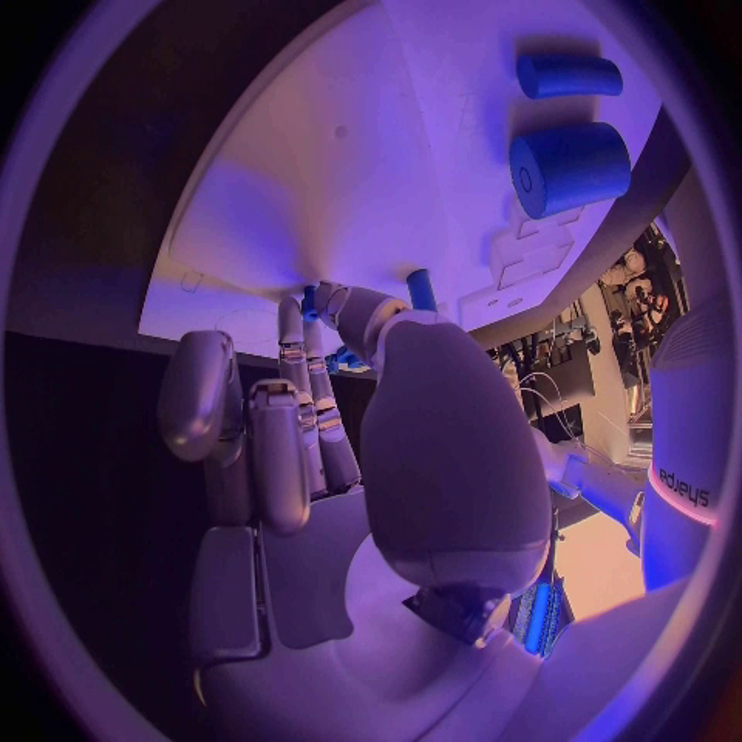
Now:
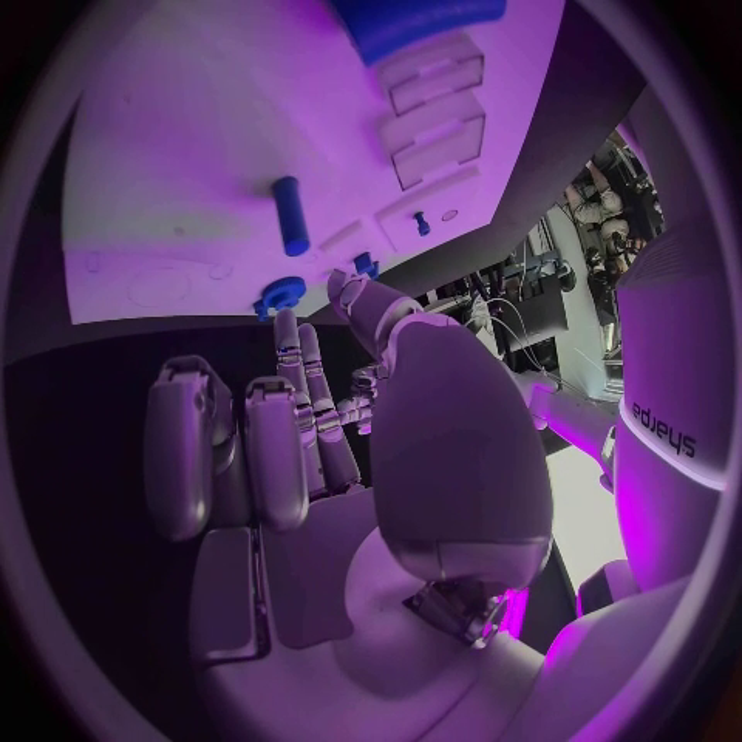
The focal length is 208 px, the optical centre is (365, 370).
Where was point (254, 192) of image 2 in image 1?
[384, 269]
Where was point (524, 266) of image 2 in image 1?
[554, 333]
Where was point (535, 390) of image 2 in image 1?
[569, 459]
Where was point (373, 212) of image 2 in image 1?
[458, 297]
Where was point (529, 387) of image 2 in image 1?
[564, 456]
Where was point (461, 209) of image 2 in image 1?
[525, 297]
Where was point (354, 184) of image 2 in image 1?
[457, 276]
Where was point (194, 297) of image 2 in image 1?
[275, 341]
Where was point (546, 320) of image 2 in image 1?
[574, 386]
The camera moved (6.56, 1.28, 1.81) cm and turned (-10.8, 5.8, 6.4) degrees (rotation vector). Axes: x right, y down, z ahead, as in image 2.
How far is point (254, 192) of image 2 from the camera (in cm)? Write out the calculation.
In image 1: (384, 269)
Lens distortion: too large to triangulate
Estimated depth ≈ 10.7 cm
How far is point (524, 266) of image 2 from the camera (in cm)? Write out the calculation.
In image 1: (554, 333)
Lens distortion: too large to triangulate
Estimated depth ≈ 113.6 cm
